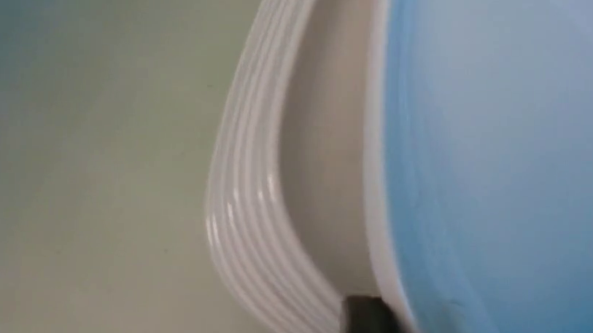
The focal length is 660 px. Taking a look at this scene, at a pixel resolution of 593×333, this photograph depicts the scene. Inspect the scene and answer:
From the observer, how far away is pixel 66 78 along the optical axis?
7.89 inches

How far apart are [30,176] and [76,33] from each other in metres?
0.05

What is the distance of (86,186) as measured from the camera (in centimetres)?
19.9

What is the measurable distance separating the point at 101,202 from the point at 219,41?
69mm

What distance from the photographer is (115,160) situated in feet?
0.67

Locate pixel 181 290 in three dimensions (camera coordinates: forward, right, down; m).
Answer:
(0.209, -0.037, 0.040)

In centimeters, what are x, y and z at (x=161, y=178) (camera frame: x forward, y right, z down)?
(21.1, -4.4, 0.4)

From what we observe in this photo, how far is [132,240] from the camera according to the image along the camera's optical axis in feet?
0.67

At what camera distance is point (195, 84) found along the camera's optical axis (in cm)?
22.0

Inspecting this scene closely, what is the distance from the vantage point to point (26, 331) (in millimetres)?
186

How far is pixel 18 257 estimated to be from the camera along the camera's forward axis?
18.7cm

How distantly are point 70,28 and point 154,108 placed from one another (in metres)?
0.04

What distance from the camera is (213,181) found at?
20.9 cm

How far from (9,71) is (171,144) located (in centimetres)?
5.4

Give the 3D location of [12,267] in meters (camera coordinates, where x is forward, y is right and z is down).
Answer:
(0.186, -0.082, 0.029)

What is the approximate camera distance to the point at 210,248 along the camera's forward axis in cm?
21.1

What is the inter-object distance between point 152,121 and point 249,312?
70 millimetres
